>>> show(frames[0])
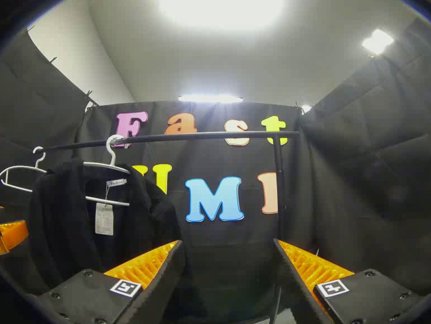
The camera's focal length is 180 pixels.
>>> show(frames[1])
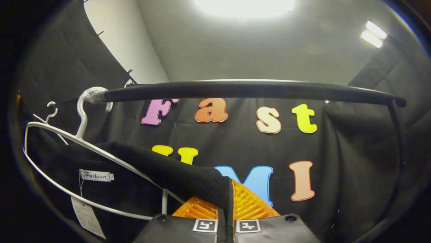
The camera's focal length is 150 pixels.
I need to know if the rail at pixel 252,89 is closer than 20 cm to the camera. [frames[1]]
Yes.
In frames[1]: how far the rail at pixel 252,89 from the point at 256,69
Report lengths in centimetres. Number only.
224.9
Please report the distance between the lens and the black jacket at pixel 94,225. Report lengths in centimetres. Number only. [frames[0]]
35.4
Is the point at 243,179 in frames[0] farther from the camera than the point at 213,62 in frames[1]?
No.
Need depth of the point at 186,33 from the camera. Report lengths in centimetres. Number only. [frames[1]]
164.0
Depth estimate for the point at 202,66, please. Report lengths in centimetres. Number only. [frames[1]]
222.0
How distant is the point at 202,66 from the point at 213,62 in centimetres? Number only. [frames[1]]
22.4
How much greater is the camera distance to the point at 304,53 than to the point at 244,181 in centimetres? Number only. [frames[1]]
87.4
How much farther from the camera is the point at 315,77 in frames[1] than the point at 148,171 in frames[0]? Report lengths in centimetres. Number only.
80.3
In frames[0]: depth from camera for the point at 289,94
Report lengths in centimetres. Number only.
246.8
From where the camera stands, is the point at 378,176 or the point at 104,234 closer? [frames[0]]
point at 104,234
